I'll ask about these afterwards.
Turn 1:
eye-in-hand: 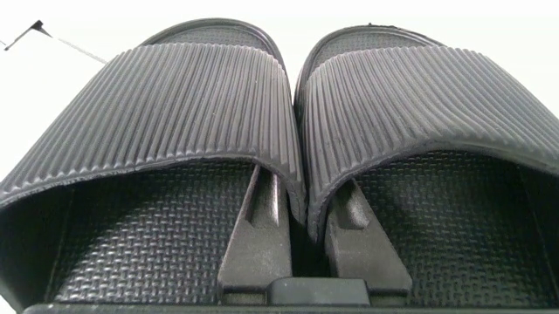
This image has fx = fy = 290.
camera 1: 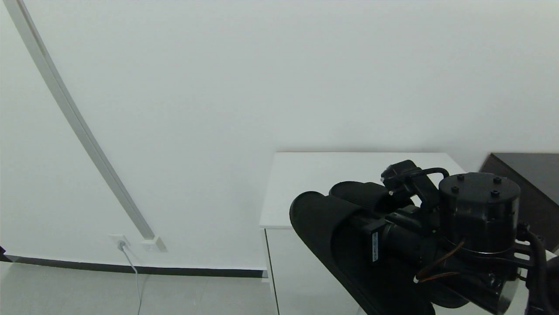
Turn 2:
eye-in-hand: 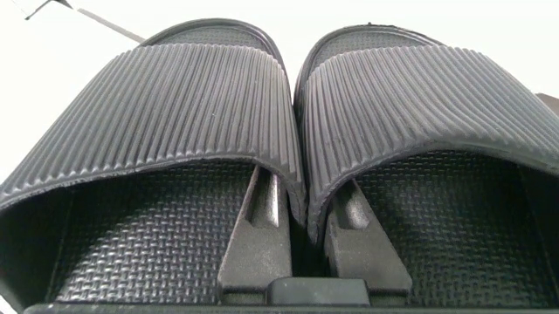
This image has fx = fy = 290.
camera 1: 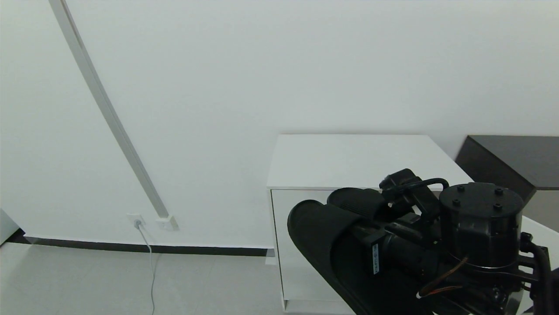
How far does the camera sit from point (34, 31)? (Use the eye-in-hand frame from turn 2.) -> about 1.59m
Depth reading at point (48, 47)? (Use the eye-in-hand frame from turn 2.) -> about 1.54m
